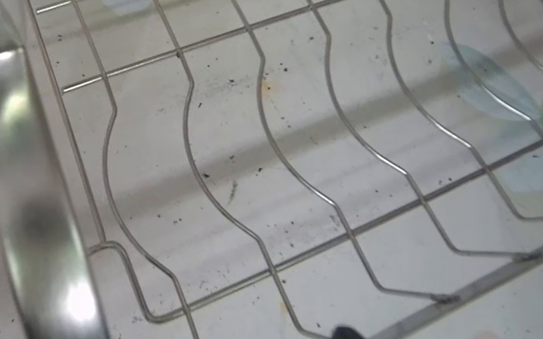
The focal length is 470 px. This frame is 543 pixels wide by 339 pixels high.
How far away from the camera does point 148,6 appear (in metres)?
0.253

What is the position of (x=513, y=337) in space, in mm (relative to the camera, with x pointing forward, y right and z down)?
(272, 97, 66)

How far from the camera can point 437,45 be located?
1.033 ft

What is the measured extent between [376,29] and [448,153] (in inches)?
2.86

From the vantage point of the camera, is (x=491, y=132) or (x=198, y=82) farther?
(x=491, y=132)

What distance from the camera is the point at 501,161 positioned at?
30.2cm

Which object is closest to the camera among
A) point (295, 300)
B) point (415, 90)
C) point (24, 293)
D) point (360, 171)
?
point (24, 293)

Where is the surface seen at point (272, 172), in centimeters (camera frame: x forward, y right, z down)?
(24.8, -0.2, 0.1)

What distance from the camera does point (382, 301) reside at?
0.825 ft

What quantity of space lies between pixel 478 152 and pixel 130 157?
18.2 centimetres

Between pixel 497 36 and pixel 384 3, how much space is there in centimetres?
6.8

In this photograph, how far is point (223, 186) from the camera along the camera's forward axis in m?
0.236

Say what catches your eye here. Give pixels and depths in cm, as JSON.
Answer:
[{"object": "dish rack", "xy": [15, 122], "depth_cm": 6.5}]

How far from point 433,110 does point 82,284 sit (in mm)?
255

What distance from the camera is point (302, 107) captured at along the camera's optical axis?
266mm

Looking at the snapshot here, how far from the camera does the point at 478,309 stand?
0.883 ft

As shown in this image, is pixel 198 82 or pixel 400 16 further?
pixel 400 16

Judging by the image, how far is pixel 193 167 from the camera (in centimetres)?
23.3
